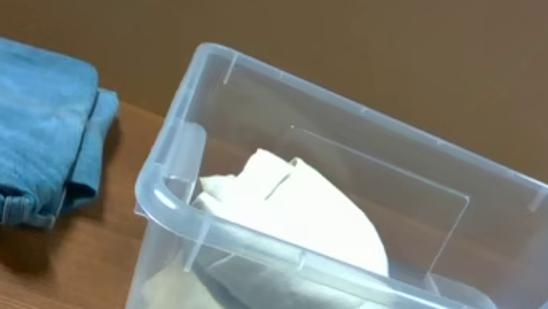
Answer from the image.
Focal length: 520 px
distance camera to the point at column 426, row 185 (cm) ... 48.8
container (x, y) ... column 164, row 189
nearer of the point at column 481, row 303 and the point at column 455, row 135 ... point at column 481, row 303
